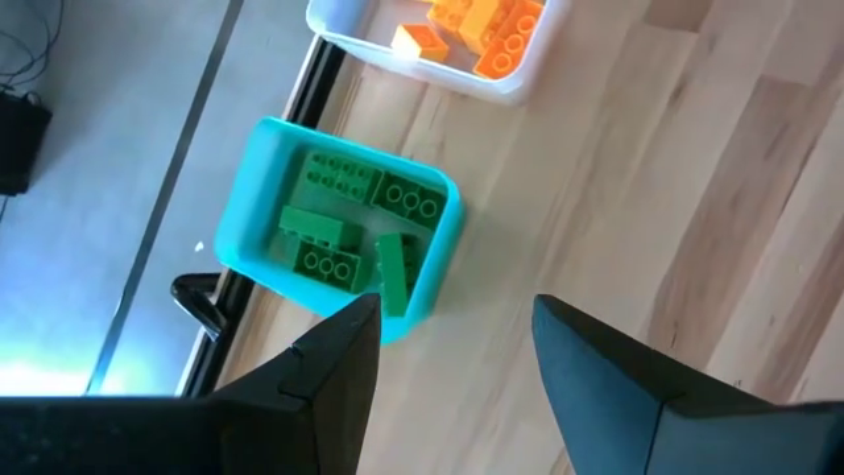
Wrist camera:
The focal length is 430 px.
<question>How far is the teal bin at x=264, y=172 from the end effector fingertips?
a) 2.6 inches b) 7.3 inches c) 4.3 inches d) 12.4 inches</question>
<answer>d</answer>
